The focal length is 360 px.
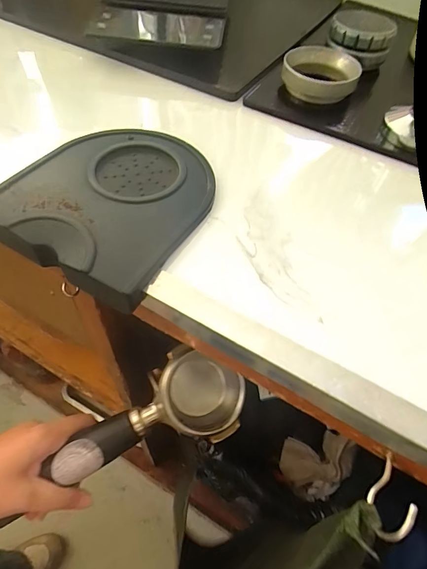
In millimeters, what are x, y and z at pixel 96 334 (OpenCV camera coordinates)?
(-103, 44, 322)

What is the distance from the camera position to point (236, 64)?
51.5 cm

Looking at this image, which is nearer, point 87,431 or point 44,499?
point 44,499

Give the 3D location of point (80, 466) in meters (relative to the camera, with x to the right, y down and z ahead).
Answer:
(-0.101, 0.137, 0.275)

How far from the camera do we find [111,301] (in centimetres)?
21.9

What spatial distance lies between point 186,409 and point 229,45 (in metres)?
0.462

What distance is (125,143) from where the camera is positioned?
0.932ft

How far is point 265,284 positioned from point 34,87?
0.586m

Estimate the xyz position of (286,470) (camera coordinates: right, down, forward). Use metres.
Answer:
(0.090, 0.229, 0.448)

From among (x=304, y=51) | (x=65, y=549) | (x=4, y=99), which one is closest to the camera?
(x=304, y=51)

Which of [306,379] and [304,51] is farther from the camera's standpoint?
[304,51]

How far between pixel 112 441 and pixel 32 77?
21.80 inches

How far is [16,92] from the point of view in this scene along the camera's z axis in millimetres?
614

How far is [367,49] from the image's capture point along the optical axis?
0.343 m

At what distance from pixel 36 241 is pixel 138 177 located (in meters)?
0.085

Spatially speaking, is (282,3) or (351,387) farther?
(282,3)

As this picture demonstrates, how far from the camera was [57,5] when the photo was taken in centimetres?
62.2

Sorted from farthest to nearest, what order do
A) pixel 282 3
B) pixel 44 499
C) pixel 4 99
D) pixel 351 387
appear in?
pixel 4 99
pixel 282 3
pixel 44 499
pixel 351 387

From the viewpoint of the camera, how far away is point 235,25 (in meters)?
0.458

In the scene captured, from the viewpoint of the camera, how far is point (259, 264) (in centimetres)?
22.9

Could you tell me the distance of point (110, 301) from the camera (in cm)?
21.9

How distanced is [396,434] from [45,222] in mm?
233
